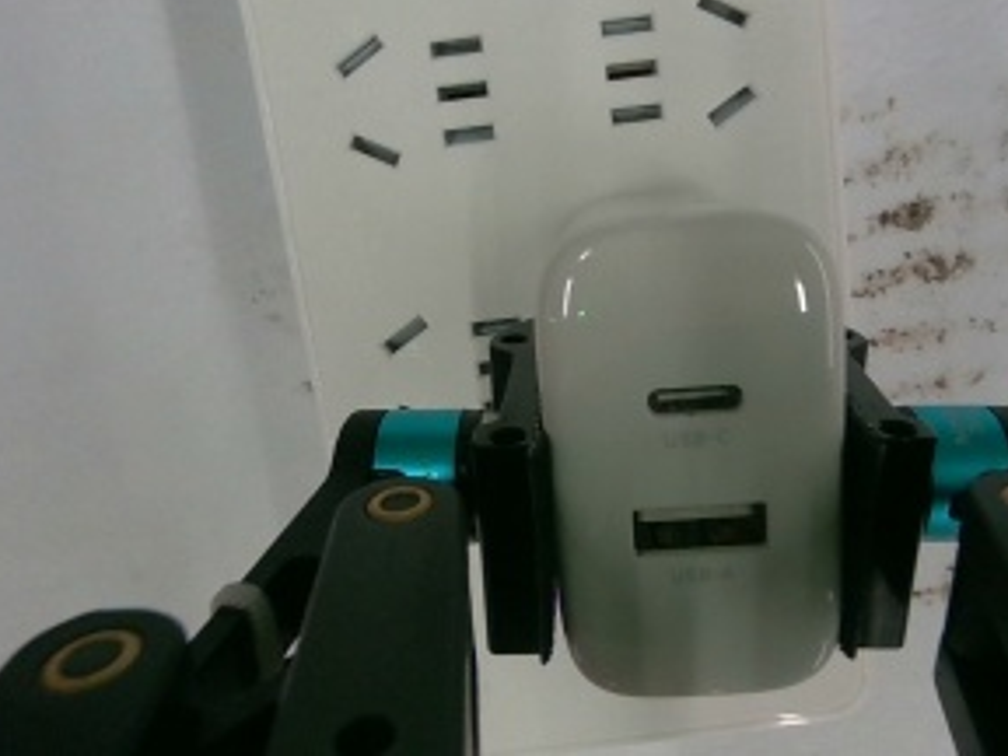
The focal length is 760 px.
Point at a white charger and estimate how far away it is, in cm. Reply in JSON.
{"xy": [687, 495], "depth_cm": 7.8}
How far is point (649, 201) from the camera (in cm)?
11.6
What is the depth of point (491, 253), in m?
0.12
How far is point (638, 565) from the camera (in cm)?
7.9
